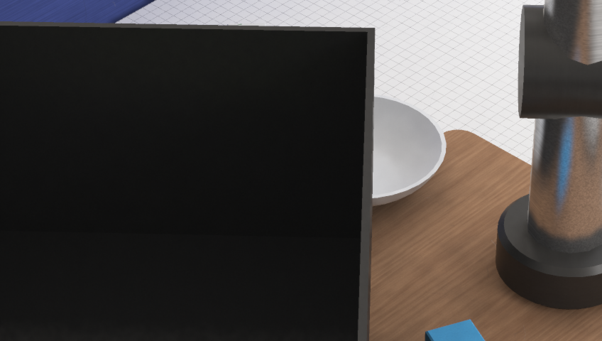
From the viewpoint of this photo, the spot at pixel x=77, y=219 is 1.40 m away.
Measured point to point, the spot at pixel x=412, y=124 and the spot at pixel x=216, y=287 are 0.21 m apart.
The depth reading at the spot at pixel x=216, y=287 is 1.36 m.
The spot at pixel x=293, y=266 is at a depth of 1.38 m.
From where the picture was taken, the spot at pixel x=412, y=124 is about 1.48 m away.
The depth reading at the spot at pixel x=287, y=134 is 1.35 m.
